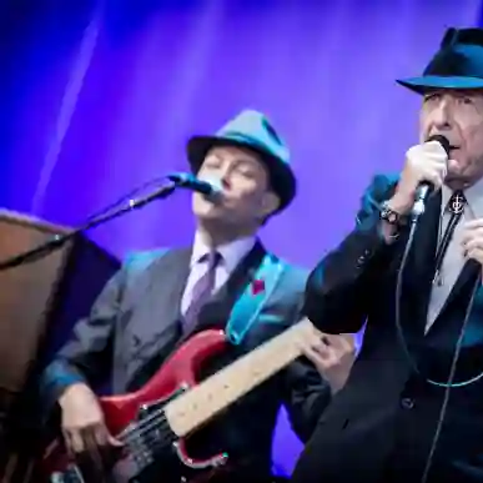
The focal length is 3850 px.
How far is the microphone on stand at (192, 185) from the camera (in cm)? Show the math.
Edge pixels: (168, 174), (221, 194)
Actual span ≈ 10.9 cm
Span in the image = √((221 − 168)² + (194 − 174)²) = 57 px
Depth = focal length × actual span / span in the image = 3850 × 10.9 / 57 = 736.2 cm
